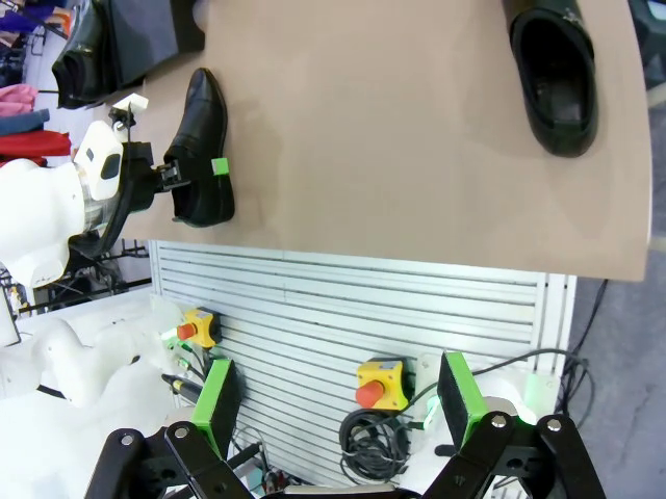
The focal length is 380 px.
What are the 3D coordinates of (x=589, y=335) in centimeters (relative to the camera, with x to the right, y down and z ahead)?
(87.9, 27.0, 107.3)

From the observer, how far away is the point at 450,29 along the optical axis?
375mm

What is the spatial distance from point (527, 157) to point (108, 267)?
3479 mm

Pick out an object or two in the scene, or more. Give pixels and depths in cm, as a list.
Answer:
- slatted panel (343,301): 68.9 cm

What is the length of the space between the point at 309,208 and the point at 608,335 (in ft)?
3.759

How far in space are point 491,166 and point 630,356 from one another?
1.132 meters

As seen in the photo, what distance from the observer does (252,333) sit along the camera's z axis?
843 mm

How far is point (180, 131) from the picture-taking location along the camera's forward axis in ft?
1.764

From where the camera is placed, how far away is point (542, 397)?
1.636 ft

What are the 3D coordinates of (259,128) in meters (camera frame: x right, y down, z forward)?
(-0.113, -0.197, 0.551)

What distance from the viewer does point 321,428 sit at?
78.6 cm

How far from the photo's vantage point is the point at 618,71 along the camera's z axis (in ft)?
0.926

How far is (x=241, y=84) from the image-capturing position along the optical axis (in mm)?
556

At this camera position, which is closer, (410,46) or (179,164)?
(410,46)

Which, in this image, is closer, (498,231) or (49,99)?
(498,231)

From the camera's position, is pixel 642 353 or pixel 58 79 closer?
pixel 58 79

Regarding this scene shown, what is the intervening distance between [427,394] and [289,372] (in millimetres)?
323

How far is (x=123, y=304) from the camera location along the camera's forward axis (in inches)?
44.02
